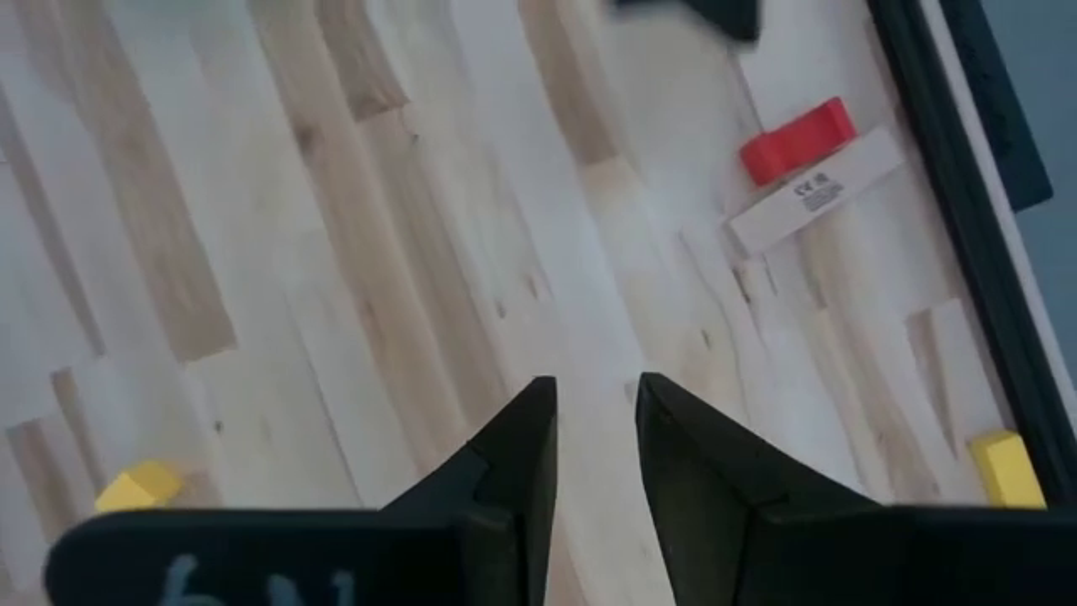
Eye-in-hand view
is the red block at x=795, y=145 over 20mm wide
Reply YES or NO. YES
